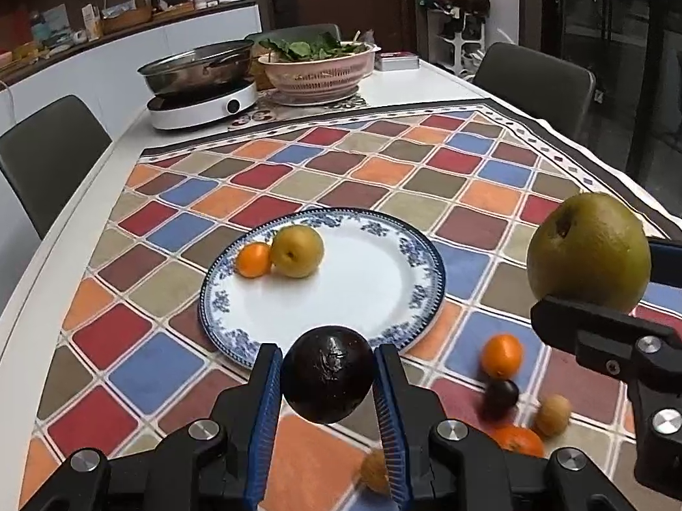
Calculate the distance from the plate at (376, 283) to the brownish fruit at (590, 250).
Close to 10.0 inches.
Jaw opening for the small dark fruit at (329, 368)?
1.0 inches wide.
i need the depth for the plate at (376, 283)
Roughly 14.0 inches.
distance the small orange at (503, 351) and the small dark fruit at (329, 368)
About 7.8 inches, straight-line.
